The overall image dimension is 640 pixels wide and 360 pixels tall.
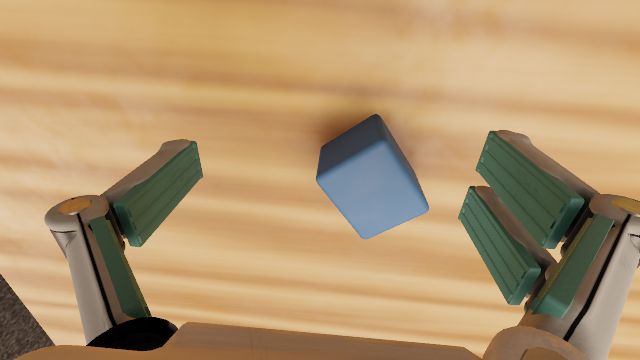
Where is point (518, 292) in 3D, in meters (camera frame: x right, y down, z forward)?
(0.064, 0.036, 0.094)

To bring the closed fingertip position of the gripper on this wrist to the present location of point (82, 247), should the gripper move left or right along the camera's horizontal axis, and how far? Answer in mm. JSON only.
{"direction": "left", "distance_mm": 66}

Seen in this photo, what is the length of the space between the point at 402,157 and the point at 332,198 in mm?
53

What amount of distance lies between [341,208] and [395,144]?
0.06 metres

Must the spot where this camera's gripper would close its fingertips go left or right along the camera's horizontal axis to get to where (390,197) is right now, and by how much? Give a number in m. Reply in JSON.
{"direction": "right", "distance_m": 0.037}

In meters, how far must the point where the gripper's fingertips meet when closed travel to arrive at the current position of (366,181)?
0.05

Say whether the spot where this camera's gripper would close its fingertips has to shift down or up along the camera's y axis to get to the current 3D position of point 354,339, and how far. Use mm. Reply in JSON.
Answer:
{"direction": "down", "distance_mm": 29}

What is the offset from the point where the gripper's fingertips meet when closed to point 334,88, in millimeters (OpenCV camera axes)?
(4, -56, 66)

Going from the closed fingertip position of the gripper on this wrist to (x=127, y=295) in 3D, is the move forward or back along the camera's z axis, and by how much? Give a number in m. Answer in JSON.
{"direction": "back", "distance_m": 0.069}

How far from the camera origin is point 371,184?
17.5 cm

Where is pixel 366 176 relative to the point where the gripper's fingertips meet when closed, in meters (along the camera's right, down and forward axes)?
(0.021, 0.003, 0.043)

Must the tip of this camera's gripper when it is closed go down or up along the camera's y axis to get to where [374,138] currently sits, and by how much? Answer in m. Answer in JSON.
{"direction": "up", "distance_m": 0.019}

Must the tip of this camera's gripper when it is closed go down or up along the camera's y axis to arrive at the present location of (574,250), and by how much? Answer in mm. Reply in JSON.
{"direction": "down", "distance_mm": 20}

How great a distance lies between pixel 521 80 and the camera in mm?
186

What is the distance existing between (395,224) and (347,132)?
0.07 meters

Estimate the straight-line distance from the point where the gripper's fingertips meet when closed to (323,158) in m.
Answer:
0.07

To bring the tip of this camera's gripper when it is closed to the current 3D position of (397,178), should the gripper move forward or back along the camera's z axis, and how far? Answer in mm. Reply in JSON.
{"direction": "forward", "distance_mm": 42}

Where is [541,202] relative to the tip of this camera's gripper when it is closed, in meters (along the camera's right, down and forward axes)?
(0.059, 0.012, -0.044)

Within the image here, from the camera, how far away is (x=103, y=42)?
0.629ft

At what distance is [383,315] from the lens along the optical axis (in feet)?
1.05
